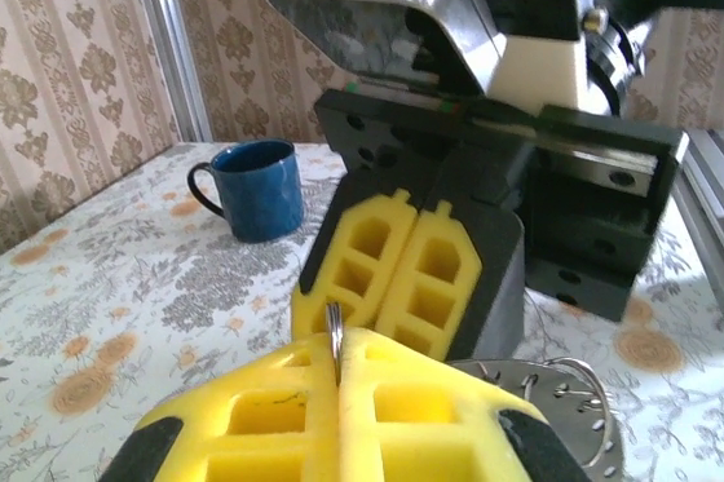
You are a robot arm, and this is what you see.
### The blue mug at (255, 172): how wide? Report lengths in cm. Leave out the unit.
11.7

